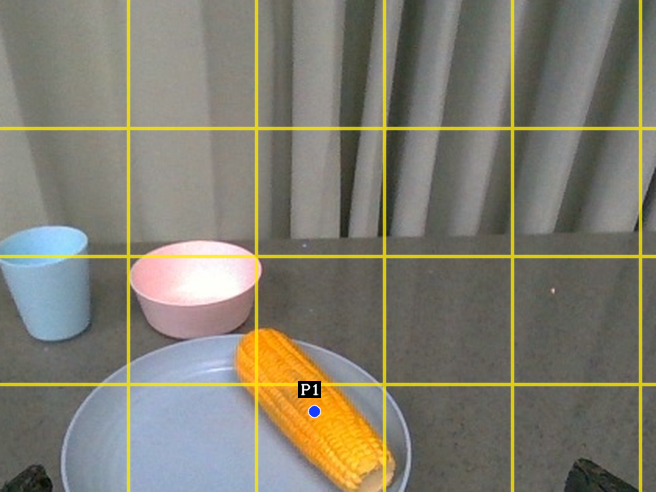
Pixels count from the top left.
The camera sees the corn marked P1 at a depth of 41cm.
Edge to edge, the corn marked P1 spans 5cm.
